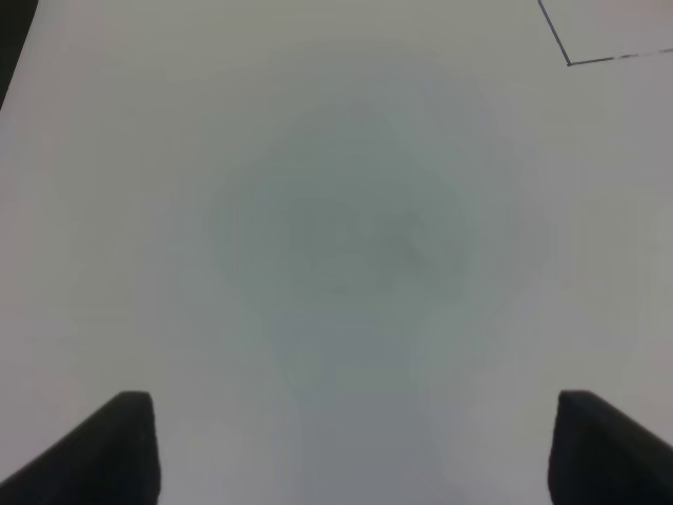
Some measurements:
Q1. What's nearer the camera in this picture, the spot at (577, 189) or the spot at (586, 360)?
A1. spot at (586, 360)

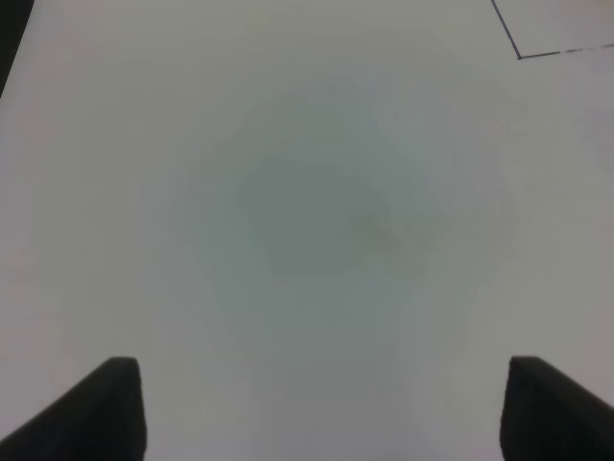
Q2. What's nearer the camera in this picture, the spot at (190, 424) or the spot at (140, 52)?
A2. spot at (190, 424)

